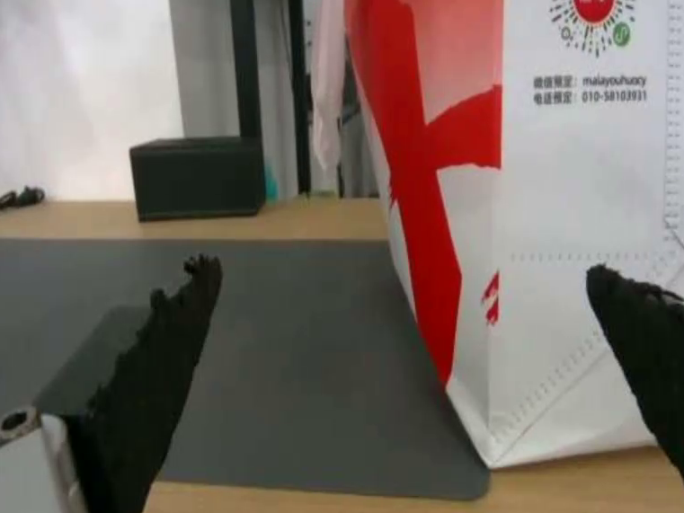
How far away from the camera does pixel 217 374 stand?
14.26 inches

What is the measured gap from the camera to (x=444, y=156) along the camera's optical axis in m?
0.246

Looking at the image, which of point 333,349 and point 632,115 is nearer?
point 632,115

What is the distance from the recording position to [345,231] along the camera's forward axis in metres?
0.666

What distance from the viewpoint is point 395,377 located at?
0.344 metres

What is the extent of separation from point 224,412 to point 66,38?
828 millimetres

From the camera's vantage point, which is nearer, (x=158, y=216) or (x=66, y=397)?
(x=66, y=397)

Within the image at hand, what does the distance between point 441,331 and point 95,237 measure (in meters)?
0.627

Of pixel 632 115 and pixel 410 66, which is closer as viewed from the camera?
pixel 632 115

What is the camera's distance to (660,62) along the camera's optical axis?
21.4cm

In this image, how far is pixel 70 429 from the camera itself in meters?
0.073

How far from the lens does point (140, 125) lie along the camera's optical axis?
90.2 cm

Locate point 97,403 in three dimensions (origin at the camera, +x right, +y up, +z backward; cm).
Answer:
(-4.1, -1.9, -7.5)

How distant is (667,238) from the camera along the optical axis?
0.736 ft

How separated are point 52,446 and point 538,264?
22.3cm

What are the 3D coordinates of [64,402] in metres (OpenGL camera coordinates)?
(-0.047, -0.018, -0.075)

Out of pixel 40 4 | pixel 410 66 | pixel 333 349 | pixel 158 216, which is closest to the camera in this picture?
pixel 410 66

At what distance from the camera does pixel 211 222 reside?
74.6 cm

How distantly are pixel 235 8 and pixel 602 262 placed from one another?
2.955 feet

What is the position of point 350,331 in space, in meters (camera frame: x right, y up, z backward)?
(0.008, -0.053, -0.410)

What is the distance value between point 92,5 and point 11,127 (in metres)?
0.270

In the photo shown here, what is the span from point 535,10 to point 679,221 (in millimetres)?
115

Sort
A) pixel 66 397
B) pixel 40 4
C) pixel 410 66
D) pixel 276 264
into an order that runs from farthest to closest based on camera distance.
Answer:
1. pixel 40 4
2. pixel 276 264
3. pixel 410 66
4. pixel 66 397
